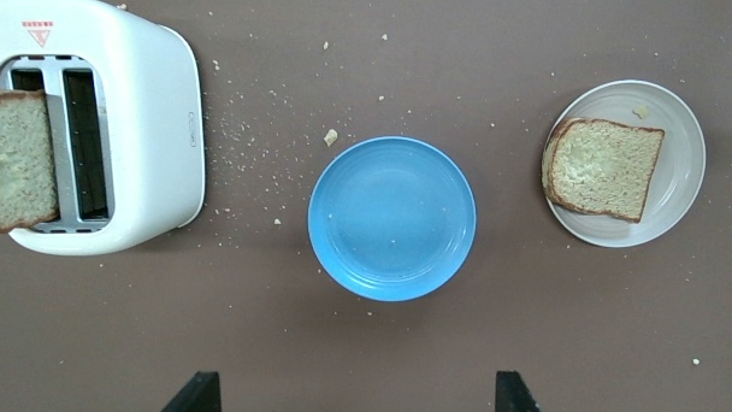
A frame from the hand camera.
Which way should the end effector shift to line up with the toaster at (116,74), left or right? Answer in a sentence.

Relative to the gripper, the toaster at (116,74) is on the left.

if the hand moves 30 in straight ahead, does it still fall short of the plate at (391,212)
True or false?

False

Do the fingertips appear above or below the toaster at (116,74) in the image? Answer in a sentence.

The fingertips appear below the toaster at (116,74) in the image.

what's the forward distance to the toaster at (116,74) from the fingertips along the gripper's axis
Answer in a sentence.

To be level with the toaster at (116,74), the gripper must still advance 23.2 cm.

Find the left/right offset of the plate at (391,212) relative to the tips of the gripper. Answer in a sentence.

Laterally, the plate at (391,212) lies away from the gripper tips by 1.3 cm right.

